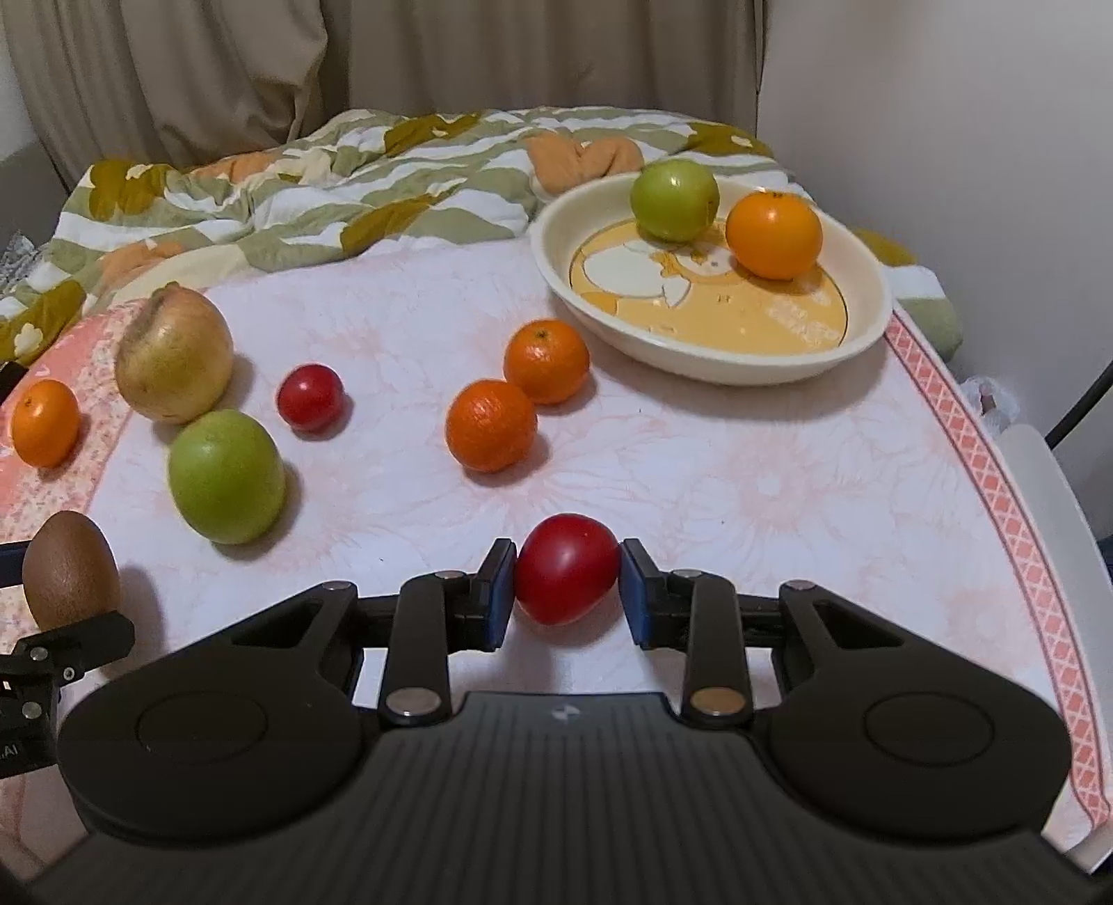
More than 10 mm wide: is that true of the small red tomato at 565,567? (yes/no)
yes
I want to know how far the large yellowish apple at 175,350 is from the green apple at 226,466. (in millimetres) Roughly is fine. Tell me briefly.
It comes to 85 mm.
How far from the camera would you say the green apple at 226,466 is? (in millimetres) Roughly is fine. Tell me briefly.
Depth: 164 mm.
